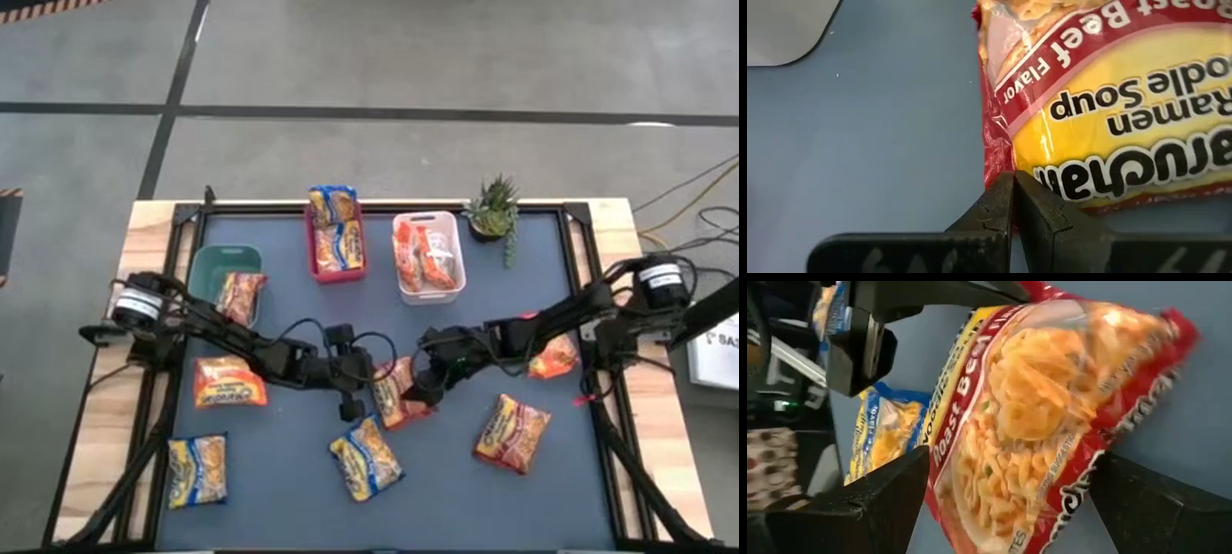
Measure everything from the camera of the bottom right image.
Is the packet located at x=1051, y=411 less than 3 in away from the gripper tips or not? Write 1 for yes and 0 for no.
1

